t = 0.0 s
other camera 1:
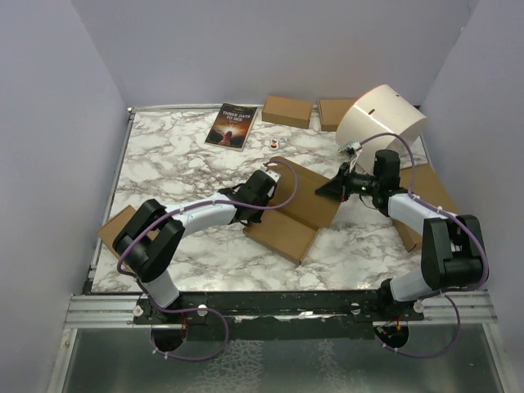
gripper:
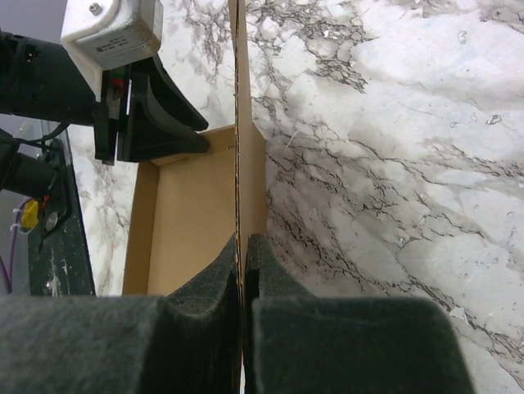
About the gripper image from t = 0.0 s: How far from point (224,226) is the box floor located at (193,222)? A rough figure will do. Approximately 40 millimetres
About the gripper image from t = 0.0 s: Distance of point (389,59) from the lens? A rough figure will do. Approximately 281 millimetres
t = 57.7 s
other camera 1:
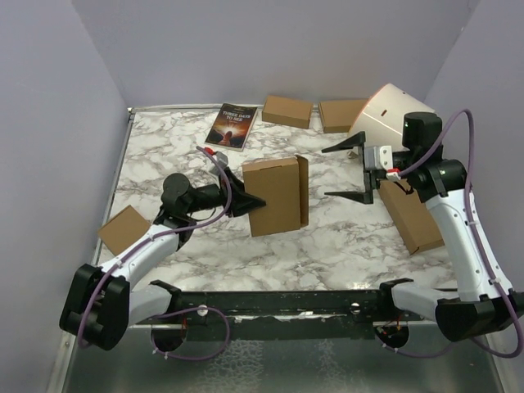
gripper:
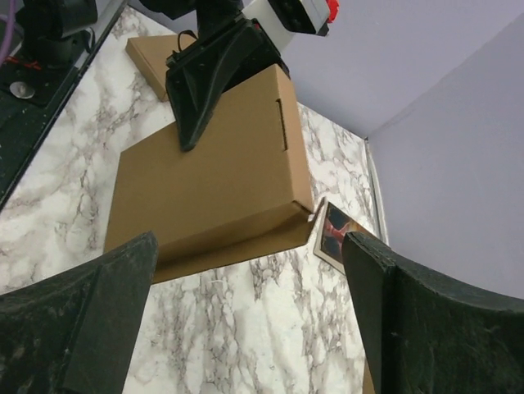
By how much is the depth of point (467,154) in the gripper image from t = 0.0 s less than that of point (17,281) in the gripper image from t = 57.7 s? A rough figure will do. 157 millimetres
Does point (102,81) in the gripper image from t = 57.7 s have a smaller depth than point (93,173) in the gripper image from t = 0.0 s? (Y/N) N
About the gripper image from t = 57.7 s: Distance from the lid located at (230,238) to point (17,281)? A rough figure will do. Approximately 311 millimetres
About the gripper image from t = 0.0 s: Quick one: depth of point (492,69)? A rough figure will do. Approximately 233 millimetres
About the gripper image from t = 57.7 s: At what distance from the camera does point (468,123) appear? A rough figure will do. Approximately 731 millimetres
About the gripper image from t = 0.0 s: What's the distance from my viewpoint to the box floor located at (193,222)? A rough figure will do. Approximately 327 millimetres
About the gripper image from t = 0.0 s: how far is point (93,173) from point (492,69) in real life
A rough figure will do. Approximately 504 millimetres
